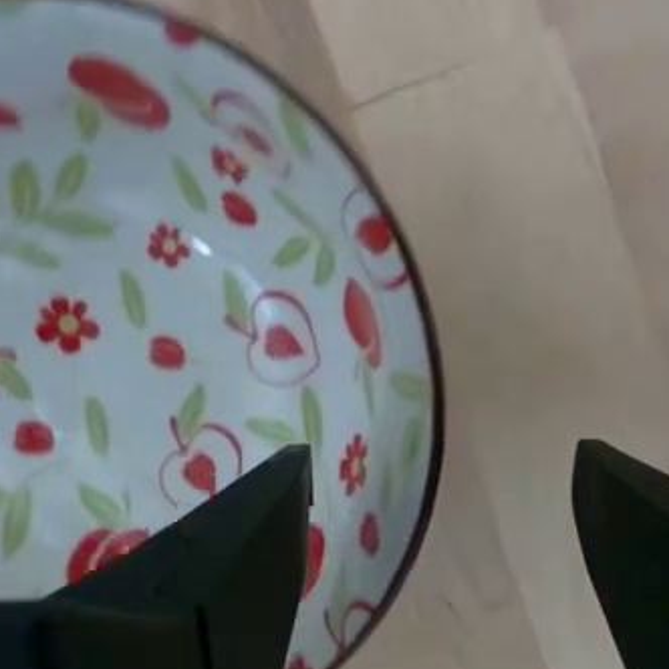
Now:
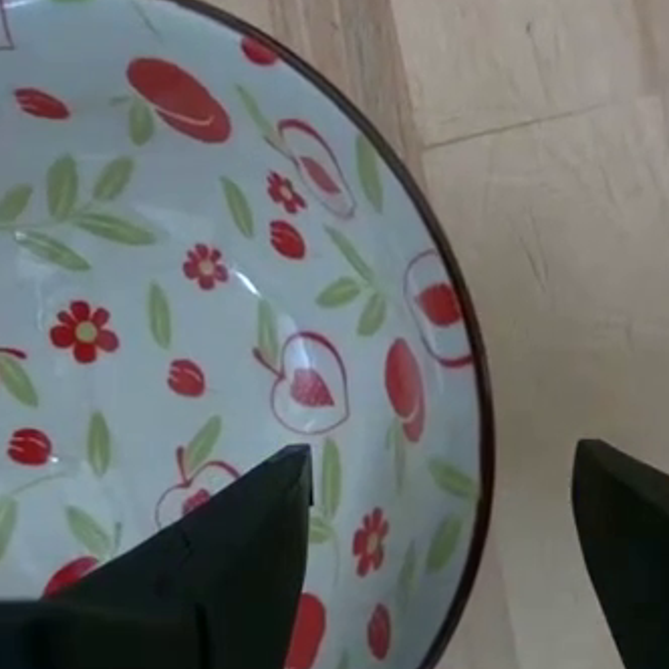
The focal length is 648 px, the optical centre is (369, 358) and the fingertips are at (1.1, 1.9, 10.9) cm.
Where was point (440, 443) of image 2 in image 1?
[395, 358]
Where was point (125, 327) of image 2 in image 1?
[103, 314]
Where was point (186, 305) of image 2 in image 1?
[156, 284]
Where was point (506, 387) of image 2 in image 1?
[446, 300]
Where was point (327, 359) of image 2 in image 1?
[292, 313]
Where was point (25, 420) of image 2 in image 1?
[25, 412]
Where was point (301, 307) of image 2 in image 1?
[261, 269]
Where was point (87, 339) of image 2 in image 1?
[70, 330]
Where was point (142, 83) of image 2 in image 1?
[83, 81]
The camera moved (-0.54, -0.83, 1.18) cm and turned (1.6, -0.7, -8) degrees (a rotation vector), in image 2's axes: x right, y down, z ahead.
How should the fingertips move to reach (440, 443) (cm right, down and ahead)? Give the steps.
In image 1: (395, 358)
Lens distortion: small
With the camera's turn undone = (395, 358) rotated by (-1.6, 0.7, 8) degrees = (401, 380)
Shift in y = 380 − 443 = -63 px
Pixels from centre = 380 − 358 = 22 px
Depth = (focal length × move down − pixels from centre × move ahead) ÷ shift = (648 × (-0.83) − 22 × 1.18) ÷ (-63) = (-537.84 − 25.96) ÷ (-63) = -563.8 ÷ (-63) = 8.9 cm
Right of the camera = (x − centre x) × depth ÷ focal length = (440 − 369) × 8.9 ÷ 648 = 1.0 cm
Down from the camera = (y − centre y) × depth ÷ focal length = (443 − 358) × 8.9 ÷ 648 = 1.2 cm
Offset = (right, down, depth) − fingertips = (1.0, 1.2, 8.9) − (1.1, 1.9, 10.9) = (-0.1, -0.7, -2.0) cm
Would closing now pinch that exact spot? maybe
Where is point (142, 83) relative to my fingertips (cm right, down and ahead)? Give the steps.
In image 1: (83, 81)
Lens distortion: small, but the point shifts too little to triangulate reliably
Depth by eye ≈ 9.1 cm
Right of the camera = (x − centre x) × depth ÷ focal length = (142 − 369) × 9.1 ÷ 648 = -3.2 cm
Down from the camera = (y − centre y) × depth ÷ focal length = (83 − 358) × 9.1 ÷ 648 = -3.9 cm
Offset = (right, down, depth) − fingertips = (-3.2, -3.9, 9.1) − (1.1, 1.9, 10.9) = (-4.3, -5.8, -1.8) cm
Would closing now pinch that exact spot? no
